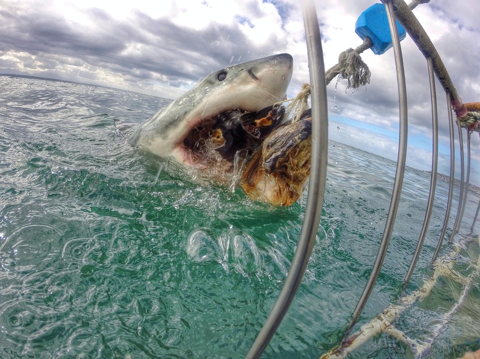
How far is the curved metal bar at 434,171 from where the picture was taken?
A) 1.018 m
B) 0.468 m
A
Guess how far pixel 289,164 is from the lens.
A) 0.860 m
B) 0.589 m
C) 1.256 m
D) 1.833 m
A
Tell me which of pixel 73,255 and pixel 167,203 is more distant from the lens.
A) pixel 73,255
B) pixel 167,203
B
camera to pixel 97,244 distance pls
A) 0.120 m
B) 0.454 m
C) 0.234 m
D) 0.881 m
D
